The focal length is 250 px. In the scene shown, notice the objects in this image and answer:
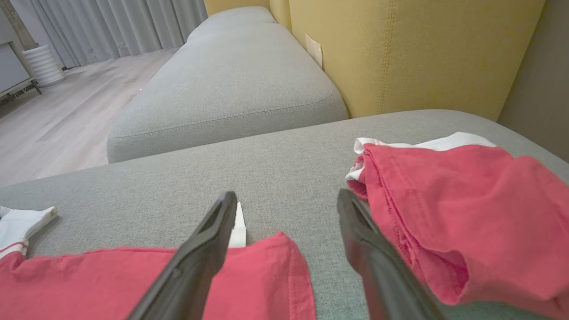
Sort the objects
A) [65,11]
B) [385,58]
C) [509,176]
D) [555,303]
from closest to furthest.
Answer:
[555,303] < [509,176] < [385,58] < [65,11]

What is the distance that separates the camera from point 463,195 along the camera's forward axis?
0.17 m

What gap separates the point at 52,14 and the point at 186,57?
343.8 centimetres

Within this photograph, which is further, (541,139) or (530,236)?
(541,139)

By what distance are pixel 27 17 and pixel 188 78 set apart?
3526 millimetres

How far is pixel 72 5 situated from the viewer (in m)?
2.94

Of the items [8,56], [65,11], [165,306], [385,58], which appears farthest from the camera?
[65,11]

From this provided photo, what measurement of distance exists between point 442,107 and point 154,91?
665 millimetres

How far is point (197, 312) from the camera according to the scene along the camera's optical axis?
6.7cm

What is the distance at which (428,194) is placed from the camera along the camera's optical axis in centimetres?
16.9

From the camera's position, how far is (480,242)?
0.14 metres

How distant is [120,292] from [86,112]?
2033mm

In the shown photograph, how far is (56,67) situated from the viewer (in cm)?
267.1

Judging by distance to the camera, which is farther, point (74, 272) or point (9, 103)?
point (9, 103)

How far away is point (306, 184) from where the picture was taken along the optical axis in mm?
257

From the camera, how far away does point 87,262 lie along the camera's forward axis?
7.47 inches

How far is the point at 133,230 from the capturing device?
227 mm

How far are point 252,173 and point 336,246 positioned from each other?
129 mm

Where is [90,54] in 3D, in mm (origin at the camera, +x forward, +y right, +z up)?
(3243, -2506, 1371)

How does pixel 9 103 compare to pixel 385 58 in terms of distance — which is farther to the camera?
pixel 9 103

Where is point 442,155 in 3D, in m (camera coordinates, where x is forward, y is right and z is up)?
(0.214, 0.135, 0.004)

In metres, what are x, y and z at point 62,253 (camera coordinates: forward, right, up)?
(0.214, -0.202, -0.085)

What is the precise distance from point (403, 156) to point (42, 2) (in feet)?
14.31
